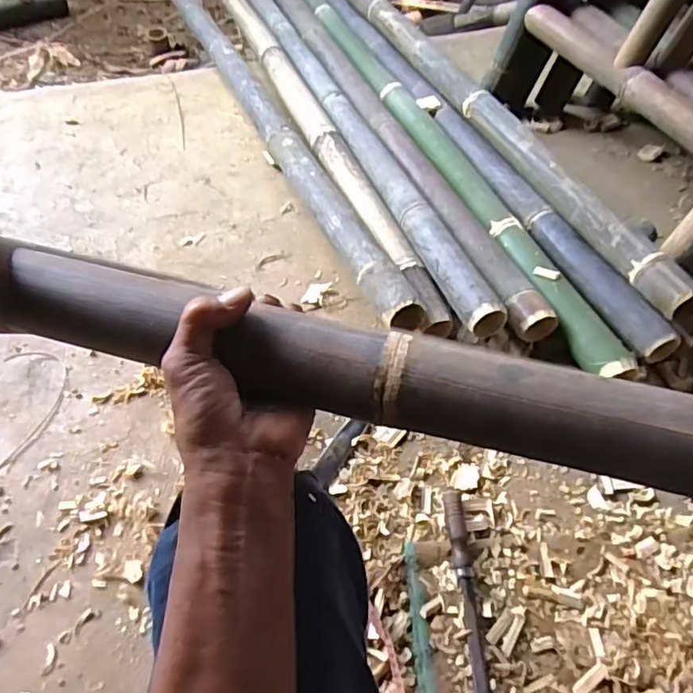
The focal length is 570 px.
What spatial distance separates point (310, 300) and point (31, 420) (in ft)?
1.533

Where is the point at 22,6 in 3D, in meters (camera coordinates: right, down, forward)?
(-1.112, -1.167, 1.966)

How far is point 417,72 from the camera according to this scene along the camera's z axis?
1.353 m

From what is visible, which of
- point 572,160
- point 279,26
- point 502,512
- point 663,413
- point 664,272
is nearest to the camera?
point 663,413

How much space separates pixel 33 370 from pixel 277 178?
1.987ft

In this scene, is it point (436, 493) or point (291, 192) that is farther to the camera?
point (291, 192)

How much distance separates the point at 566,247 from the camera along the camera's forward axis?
0.999m

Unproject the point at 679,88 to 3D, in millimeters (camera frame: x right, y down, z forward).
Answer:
(578, -448, 997)

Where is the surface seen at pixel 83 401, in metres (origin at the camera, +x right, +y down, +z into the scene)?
(-0.400, 0.083, 0.868)

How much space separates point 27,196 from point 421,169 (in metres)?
0.799

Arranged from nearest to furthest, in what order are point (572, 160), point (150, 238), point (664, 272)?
point (664, 272) → point (150, 238) → point (572, 160)

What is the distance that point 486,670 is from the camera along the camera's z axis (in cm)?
65.0

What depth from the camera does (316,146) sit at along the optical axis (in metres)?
1.179

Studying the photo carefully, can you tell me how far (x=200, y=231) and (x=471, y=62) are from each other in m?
0.885

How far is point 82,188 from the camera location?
1189 mm

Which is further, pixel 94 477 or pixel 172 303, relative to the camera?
pixel 94 477

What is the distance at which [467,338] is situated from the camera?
91.4cm

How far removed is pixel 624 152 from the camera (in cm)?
128.3

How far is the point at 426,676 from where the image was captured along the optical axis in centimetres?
64.9

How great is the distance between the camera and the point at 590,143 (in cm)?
129.8

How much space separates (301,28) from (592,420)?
5.046 ft

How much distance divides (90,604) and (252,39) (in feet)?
4.643

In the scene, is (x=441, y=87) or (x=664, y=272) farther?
(x=441, y=87)
